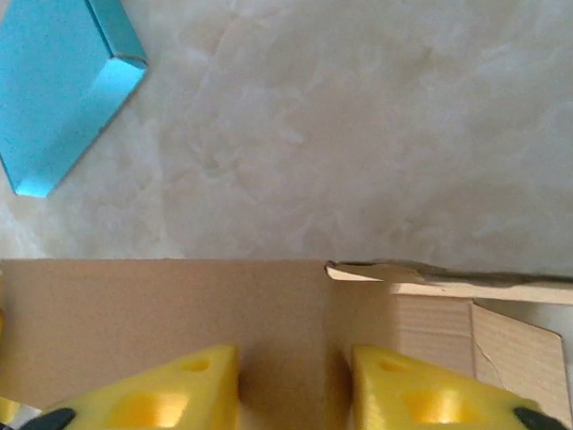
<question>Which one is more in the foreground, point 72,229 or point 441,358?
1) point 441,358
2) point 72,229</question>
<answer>1)</answer>
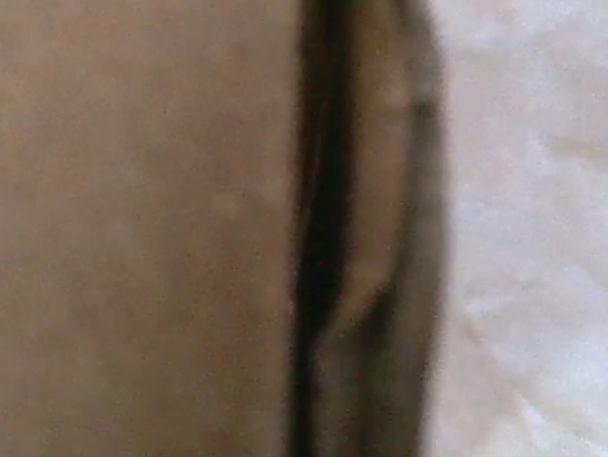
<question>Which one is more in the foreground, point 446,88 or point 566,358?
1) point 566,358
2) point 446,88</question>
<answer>1)</answer>
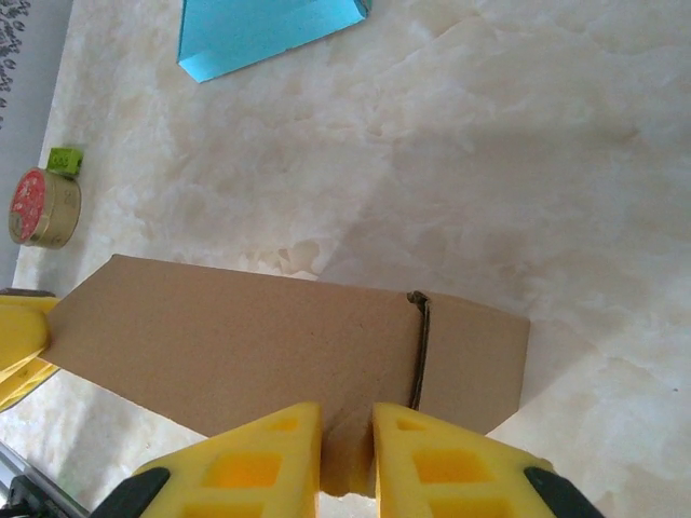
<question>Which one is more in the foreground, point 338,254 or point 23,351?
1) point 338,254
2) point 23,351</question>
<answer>2)</answer>
